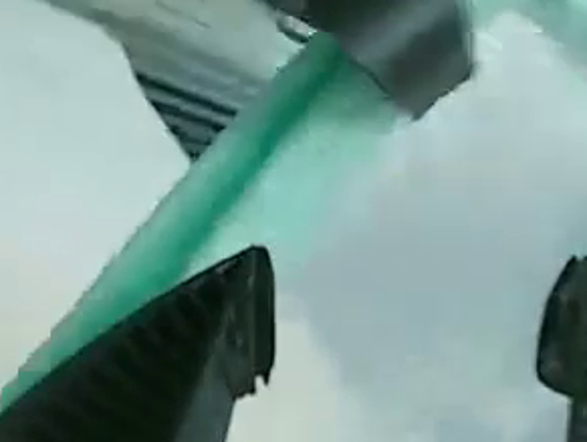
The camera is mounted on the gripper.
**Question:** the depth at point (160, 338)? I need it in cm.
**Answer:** It's roughly 11.3 centimeters from the lens.

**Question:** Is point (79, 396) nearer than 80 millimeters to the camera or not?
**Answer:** No

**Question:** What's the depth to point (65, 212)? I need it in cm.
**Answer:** It's roughly 54.7 centimeters from the lens.

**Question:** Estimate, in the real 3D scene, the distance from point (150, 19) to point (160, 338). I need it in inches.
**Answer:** I'd say 32.9 inches.

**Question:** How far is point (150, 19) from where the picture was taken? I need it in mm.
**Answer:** Roughly 908 millimeters from the viewpoint.

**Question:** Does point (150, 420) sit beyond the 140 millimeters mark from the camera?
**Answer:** No

